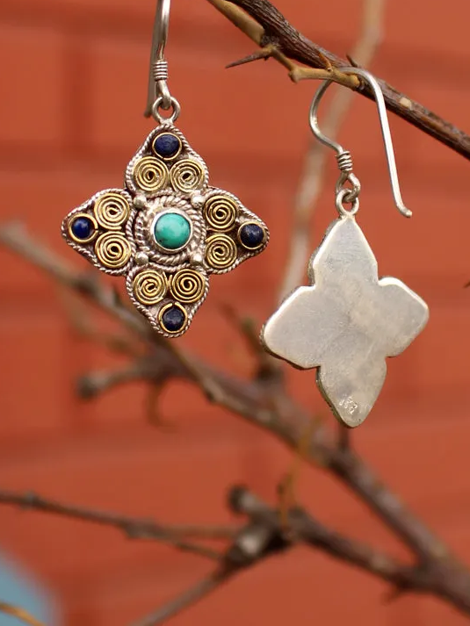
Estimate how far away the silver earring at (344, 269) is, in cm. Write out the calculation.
Edges: (382, 93), (318, 390)
True size ≈ 3.7 cm
Apparent size = √((382 - 318)² + (390 - 93)²) = 304 px
Focal length ≈ 1780 px
Distance from the camera = focal length · true size / apparent size = 1780 · 3.7 / 304 = 21.7 cm
